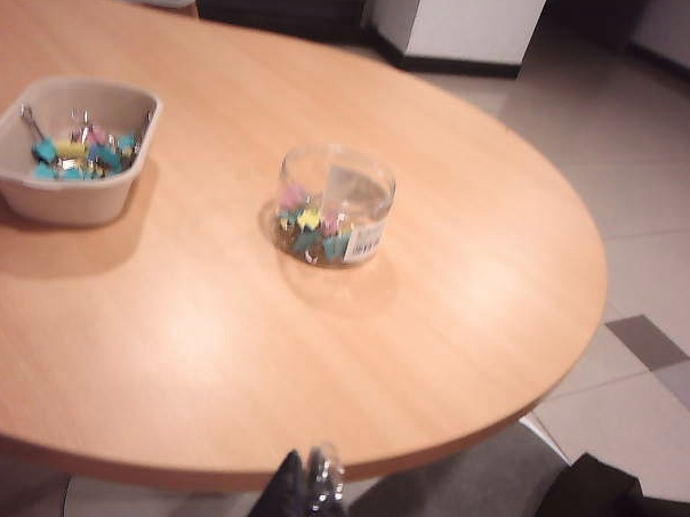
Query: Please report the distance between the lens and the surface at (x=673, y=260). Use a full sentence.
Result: By my estimate, the surface at (x=673, y=260) is 208.4 cm from the camera.
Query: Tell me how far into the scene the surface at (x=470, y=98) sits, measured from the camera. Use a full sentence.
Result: The camera is separated from the surface at (x=470, y=98) by 313.1 cm.
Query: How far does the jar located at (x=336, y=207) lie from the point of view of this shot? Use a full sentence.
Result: From where the picture was taken, the jar located at (x=336, y=207) is about 41.8 cm away.
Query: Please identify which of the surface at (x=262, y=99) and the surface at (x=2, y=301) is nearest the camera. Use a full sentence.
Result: Between the surface at (x=262, y=99) and the surface at (x=2, y=301), the one more in the foreground is the surface at (x=2, y=301).
